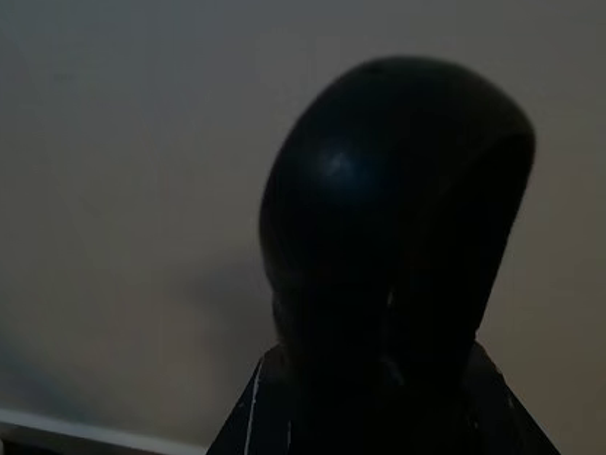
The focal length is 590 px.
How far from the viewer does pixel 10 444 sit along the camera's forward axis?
52.5 centimetres

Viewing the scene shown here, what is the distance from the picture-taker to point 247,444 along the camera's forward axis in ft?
0.229

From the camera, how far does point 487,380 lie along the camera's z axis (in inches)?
3.07

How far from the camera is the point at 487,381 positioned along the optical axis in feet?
0.255

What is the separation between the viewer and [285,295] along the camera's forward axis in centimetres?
5.9
